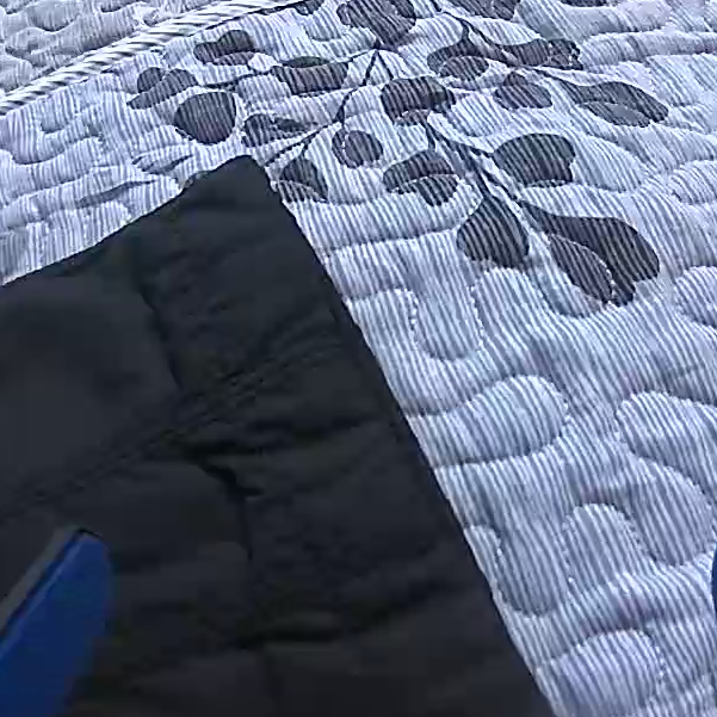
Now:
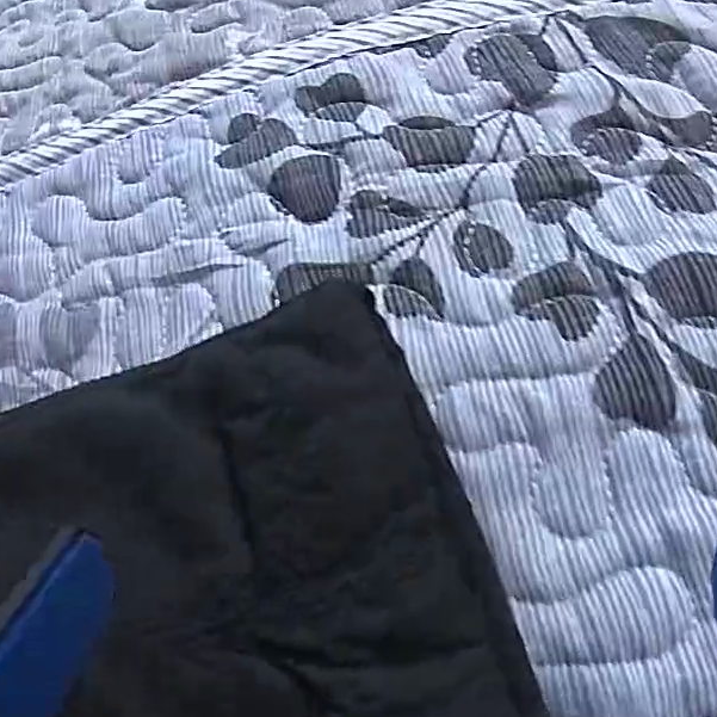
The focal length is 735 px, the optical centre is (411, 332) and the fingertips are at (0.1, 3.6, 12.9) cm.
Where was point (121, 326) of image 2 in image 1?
[46, 243]
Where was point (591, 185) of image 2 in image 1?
[446, 96]
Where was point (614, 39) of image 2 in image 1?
out of view
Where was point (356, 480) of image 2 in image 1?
[261, 295]
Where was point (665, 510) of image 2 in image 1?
[528, 326]
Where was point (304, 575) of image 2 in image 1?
[221, 380]
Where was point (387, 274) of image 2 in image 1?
[277, 173]
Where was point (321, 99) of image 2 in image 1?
[217, 51]
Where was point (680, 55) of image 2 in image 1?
out of view
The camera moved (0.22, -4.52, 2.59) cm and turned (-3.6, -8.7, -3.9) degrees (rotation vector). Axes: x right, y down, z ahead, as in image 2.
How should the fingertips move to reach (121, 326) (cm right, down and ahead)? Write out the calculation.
Match in image 1: (46, 243)
Lens distortion: too large to triangulate
Estimated depth: about 18.6 cm
Right of the camera: about -7.8 cm
Down from the camera: about -0.2 cm
Offset = (right, down, depth) - fingertips = (-7.8, -0.2, 18.6) - (0.1, 3.6, 12.9) = (-7.9, -3.8, 5.7) cm
Would closing now pinch that exact spot? no
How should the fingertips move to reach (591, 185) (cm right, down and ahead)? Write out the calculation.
Match in image 1: (446, 96)
Lens distortion: small
With the camera's turn undone = (446, 96) rotated by (3.6, 8.7, 3.9) degrees = (580, 45)
Shift in y = 45 - 185 = -140 px
Pixels from centre = 45 - 332 = -287 px
Depth = (focal length * move down - pixels from centre * move ahead) / shift = (735 * (-4.52) - (-287) * 2.59) / (-140) = (-3322.2 - (-743.33)) / (-140) = -2578.87 / (-140) = 18.4 cm
Right of the camera: about 4.7 cm
Down from the camera: about -3.8 cm
Offset = (right, down, depth) - fingertips = (4.7, -3.8, 18.4) - (0.1, 3.6, 12.9) = (4.6, -7.4, 5.5) cm
Would closing now pinch that exact spot? no
